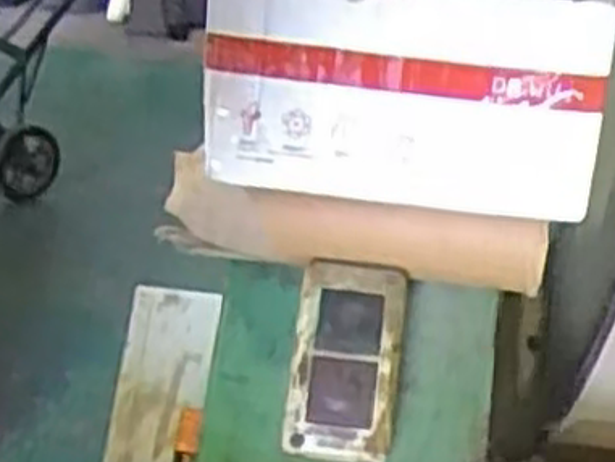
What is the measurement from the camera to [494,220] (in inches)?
16.69

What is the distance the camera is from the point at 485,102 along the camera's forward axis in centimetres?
40.2

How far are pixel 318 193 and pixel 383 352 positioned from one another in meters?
0.068

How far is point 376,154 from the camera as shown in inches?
16.39

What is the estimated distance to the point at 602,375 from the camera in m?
0.682

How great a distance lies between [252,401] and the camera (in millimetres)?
467

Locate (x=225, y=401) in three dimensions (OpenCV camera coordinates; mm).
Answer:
(-35, 72, 472)

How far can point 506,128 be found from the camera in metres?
0.405

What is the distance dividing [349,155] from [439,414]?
0.409ft

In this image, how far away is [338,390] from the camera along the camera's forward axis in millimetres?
435

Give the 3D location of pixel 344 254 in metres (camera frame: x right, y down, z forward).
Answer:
(0.015, 0.010, 0.455)

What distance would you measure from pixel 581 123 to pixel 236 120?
0.419ft

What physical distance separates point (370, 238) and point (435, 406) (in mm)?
81

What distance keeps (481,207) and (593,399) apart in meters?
0.316

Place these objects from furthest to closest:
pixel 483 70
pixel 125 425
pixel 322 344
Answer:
1. pixel 125 425
2. pixel 322 344
3. pixel 483 70

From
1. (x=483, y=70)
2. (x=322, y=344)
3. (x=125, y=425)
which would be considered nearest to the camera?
(x=483, y=70)

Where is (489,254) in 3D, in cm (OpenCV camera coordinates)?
(7.3, 0.9, 44.2)

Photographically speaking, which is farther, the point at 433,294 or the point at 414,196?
the point at 433,294

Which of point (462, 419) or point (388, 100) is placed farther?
point (462, 419)

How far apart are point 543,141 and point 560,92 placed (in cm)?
2.0

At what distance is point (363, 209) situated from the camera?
1.414ft

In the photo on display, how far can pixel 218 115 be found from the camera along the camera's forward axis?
0.415 m

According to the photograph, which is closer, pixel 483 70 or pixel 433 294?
pixel 483 70
